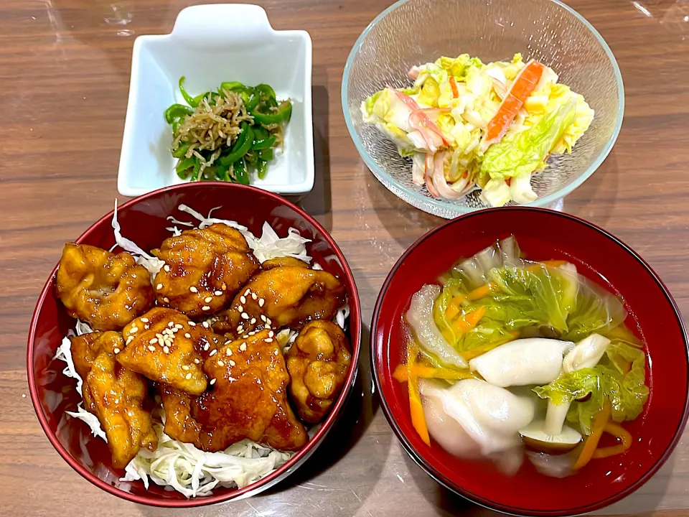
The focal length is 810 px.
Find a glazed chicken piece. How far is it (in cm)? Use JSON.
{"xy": [239, 401], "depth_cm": 31.9}
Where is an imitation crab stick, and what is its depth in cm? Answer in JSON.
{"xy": [514, 100], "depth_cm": 39.6}
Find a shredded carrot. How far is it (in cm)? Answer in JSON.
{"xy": [415, 394], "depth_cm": 34.1}
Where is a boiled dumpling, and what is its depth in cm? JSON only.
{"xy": [474, 416], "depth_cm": 33.4}
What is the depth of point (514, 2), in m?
0.421
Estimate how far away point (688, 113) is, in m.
0.438
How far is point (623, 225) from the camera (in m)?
0.416
